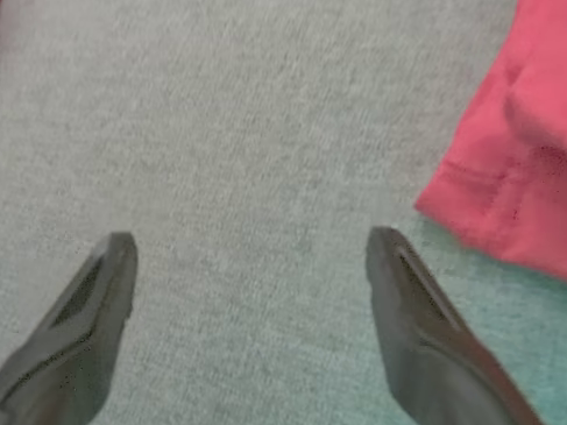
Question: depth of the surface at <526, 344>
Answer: Somewhere near 4.6 in.

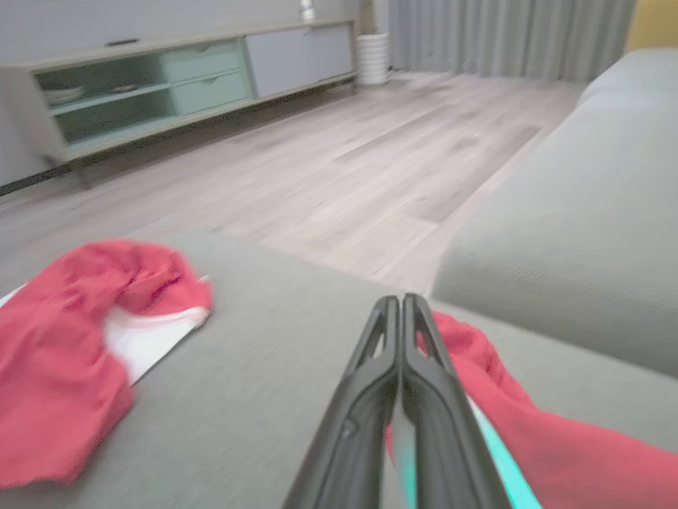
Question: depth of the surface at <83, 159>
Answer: Somewhere near 84.4 in.

